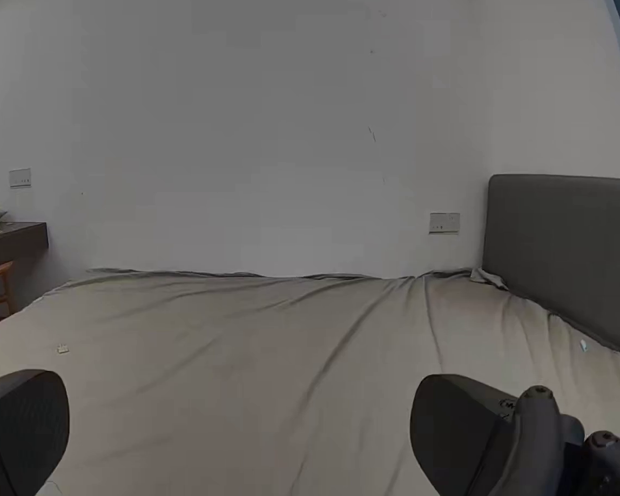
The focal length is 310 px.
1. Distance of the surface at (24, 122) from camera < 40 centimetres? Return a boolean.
False
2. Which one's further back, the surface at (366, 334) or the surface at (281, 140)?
The surface at (281, 140)
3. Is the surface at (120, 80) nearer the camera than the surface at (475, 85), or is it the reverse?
The surface at (120, 80)
